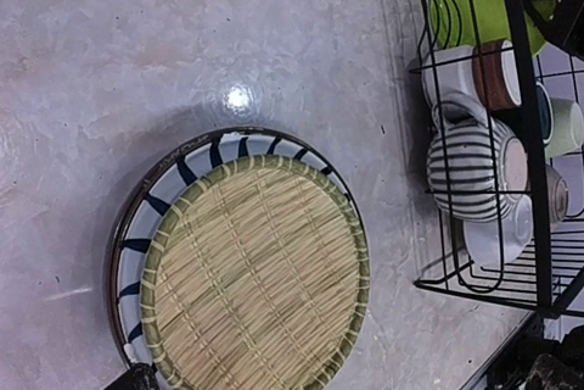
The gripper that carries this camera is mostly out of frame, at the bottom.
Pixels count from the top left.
the mug at pixel (483,198) fingertip range (cm) = 30.3
the black-and-white striped plate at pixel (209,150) left-right offset relative to the gripper (cm; positive means right) = -7.8
gripper advance to level with the black-and-white striped plate (cm) = 17.3
